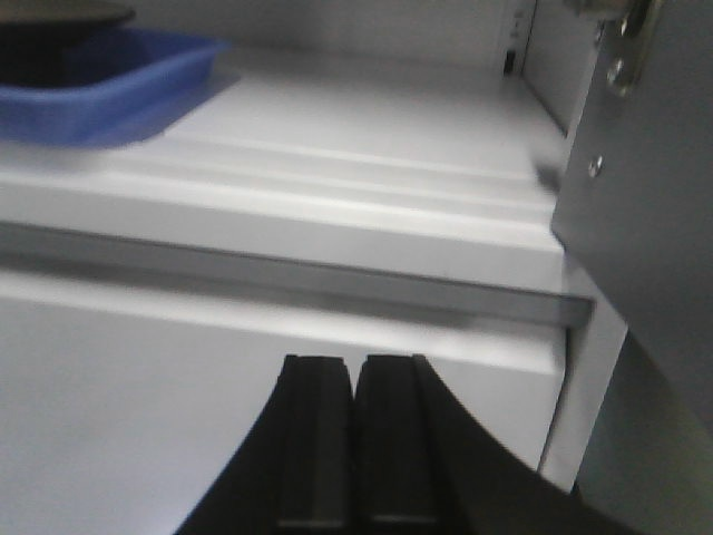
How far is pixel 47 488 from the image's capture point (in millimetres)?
371

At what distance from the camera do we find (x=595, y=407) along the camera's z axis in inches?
11.69

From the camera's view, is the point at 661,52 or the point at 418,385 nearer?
the point at 418,385

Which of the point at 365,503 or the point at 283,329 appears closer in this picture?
the point at 365,503

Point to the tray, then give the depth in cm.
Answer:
[111,89], 32.0 cm

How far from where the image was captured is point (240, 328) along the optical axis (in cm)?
29.9

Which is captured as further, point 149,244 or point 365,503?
point 149,244

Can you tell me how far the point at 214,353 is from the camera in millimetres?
307

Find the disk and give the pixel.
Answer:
(61, 17)

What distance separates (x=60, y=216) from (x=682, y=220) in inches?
10.87

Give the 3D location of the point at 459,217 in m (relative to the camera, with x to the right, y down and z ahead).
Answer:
(0.053, -0.016, 0.283)

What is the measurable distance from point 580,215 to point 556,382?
99mm

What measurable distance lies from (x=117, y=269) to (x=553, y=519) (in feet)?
0.945

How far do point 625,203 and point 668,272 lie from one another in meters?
0.040

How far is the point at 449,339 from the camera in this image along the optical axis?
298 mm

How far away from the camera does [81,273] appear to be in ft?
1.004

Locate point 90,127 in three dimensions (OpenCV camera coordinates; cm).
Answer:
(-15.1, -7.0, 31.7)

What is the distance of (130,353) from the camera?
12.30 inches

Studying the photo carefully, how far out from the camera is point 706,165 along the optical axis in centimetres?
16.9
